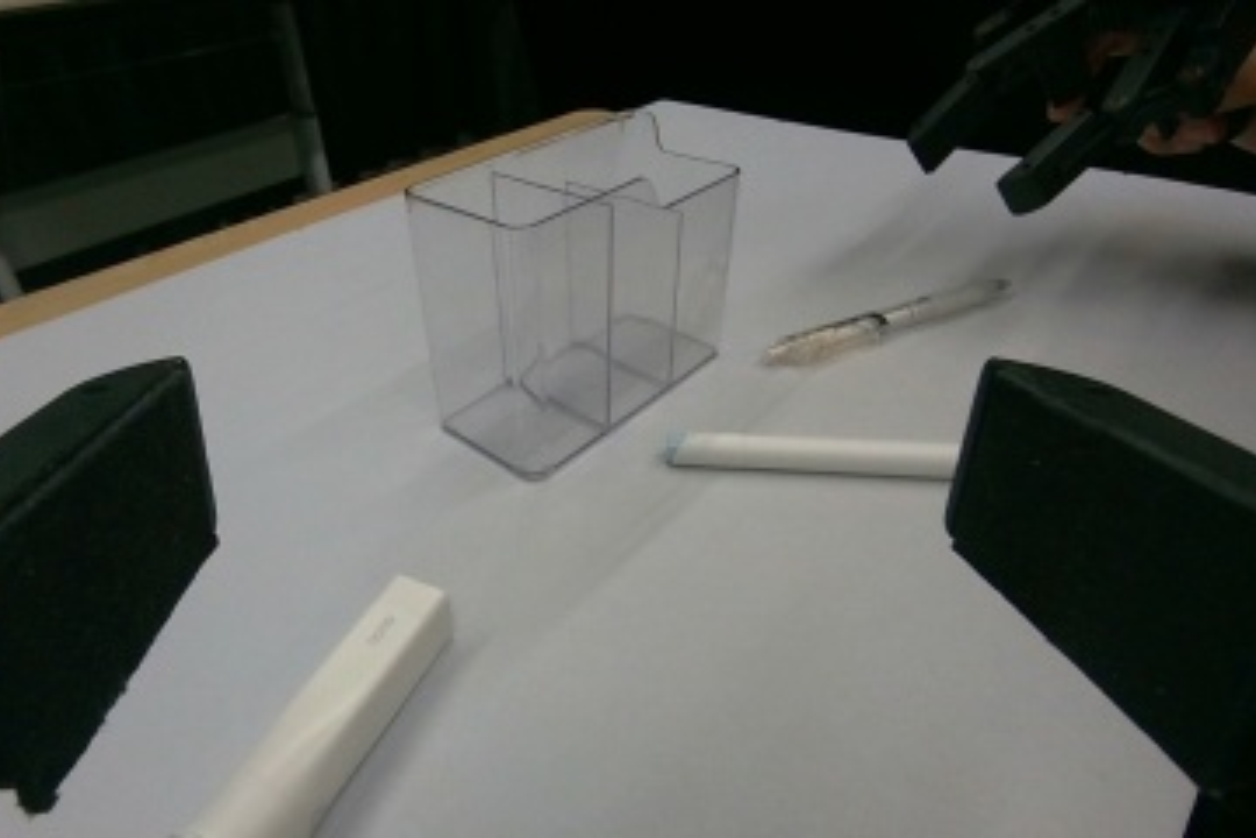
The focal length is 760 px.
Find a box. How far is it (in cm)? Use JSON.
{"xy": [577, 291], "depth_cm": 25.7}
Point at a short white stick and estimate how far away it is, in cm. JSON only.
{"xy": [322, 717], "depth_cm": 18.7}
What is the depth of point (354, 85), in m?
1.883
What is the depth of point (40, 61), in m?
1.464
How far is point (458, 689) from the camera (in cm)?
21.7
